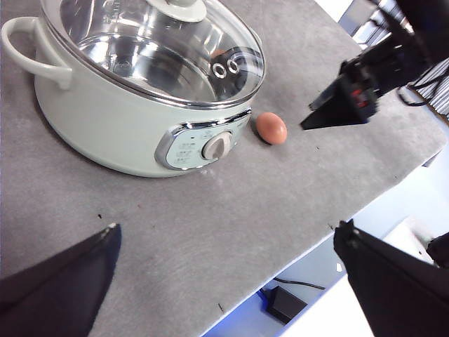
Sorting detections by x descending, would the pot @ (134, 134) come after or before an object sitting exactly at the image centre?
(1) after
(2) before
(1) after
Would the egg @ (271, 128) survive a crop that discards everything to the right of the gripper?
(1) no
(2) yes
(1) no
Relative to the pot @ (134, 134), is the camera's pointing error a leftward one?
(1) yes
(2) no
(2) no
